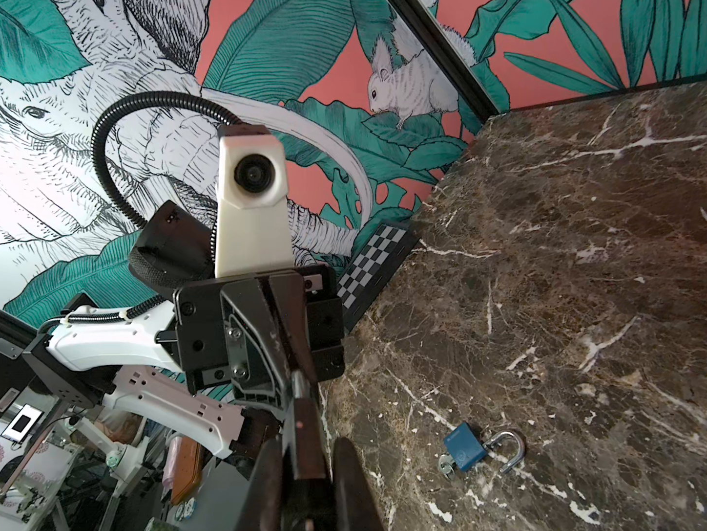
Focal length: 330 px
How far back from the lens is the point at (11, 156)? Round it. Spell it out.
fifty-three centimetres

How far is the point at (370, 145) to the point at (232, 407)? Round it. Spell it out.
fifty-nine centimetres

distance from camera to the point at (370, 145)? Round it. Spell it out.
seventy-seven centimetres

Depth of the point at (383, 8) from the viewer? Round it. Spell it out.
seventy-one centimetres

From the camera, how far is the point at (232, 407)? Round it. Spell it out.
forty-eight centimetres

